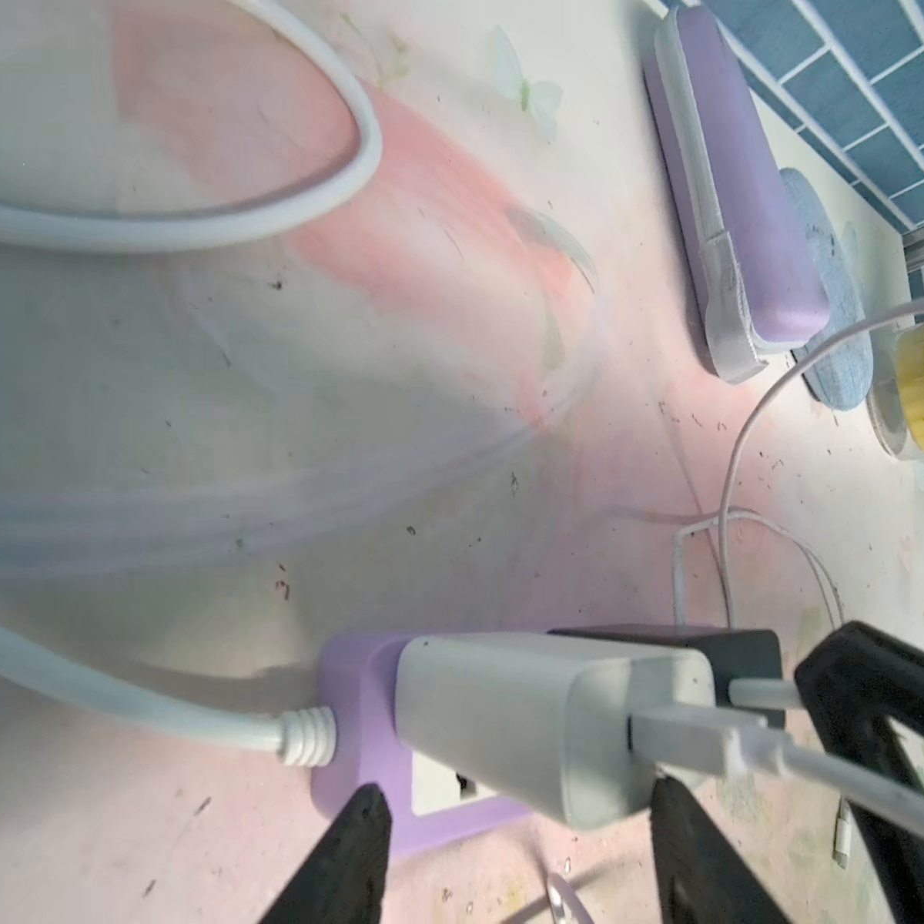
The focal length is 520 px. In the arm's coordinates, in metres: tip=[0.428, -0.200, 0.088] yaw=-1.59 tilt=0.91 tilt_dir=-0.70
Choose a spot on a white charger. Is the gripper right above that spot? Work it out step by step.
White charger: pixel (547, 719)
Spot straight below the gripper: (518, 787)
Error right in the picture ≈ 0.000 m
Error up in the picture ≈ 0.012 m
Picture right, in the arm's axes = (cos(yaw), sin(yaw)) = (cos(-1.59), sin(-1.59)) = (-0.019, -1.000)
Picture up, in the arm's axes = (-sin(yaw), cos(yaw)) = (1.000, -0.019)
Move = error right * picture right + error up * picture up = 0.000 * (-0.019, -1.000) + 0.012 * (1.000, -0.019) = (0.012, 0.000) m
Target = tip + move = (0.428, -0.200) + (0.012, 0.000) = (0.440, -0.200) m
Length of the move = sqrt(0.012^2 + 0.000^2) = 0.012 m
Lined up (within 0.02 m)? 0.012 < 0.02, so yes
